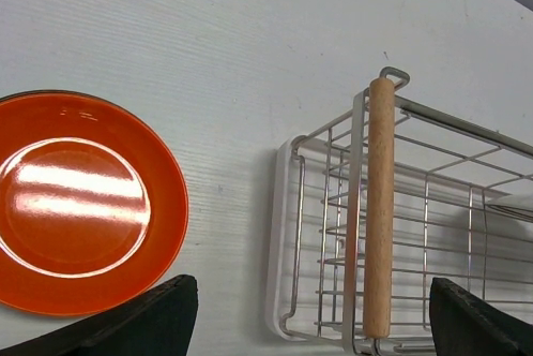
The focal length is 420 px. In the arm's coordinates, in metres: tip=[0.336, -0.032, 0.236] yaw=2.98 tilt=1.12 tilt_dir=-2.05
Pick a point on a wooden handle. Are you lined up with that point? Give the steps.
Wooden handle: at (380, 203)
Spot straight below the gripper: (168, 293)
Gap right in the image ≈ 0.068 m
Gap up in the image ≈ 0.047 m
Image right, in the arm's axes = (cos(yaw), sin(yaw)) = (cos(2.98), sin(2.98)) = (-0.987, 0.161)
Image up, in the arm's axes = (-sin(yaw), cos(yaw)) = (-0.161, -0.987)
Move = gap right × image right + gap up × image up = 0.068 × (-0.987, 0.161) + 0.047 × (-0.161, -0.987) = (-0.075, -0.035) m
Target = tip + move = (0.336, -0.032) + (-0.075, -0.035) = (0.261, -0.067) m
Distance to move = √((-0.075)² + (-0.035)²) = 0.083 m
Lined up (within 0.02 m)? 0.083 ≥ 0.02, so no
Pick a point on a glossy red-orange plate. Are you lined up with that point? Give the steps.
Glossy red-orange plate: at (72, 203)
Spot straight below the gripper: (168, 293)
Gap right in the image ≈ -0.072 m
Gap up in the image ≈ 0.062 m
Image right, in the arm's axes = (cos(yaw), sin(yaw)) = (cos(2.98), sin(2.98)) = (-0.987, 0.161)
Image up, in the arm's axes = (-sin(yaw), cos(yaw)) = (-0.161, -0.987)
Move = gap right × image right + gap up × image up = -0.072 × (-0.987, 0.161) + 0.062 × (-0.161, -0.987) = (0.061, -0.073) m
Target = tip + move = (0.336, -0.032) + (0.061, -0.073) = (0.397, -0.105) m
Distance to move = √(0.061² + (-0.073)²) = 0.095 m
Lined up (within 0.02 m)? 0.095 ≥ 0.02, so no
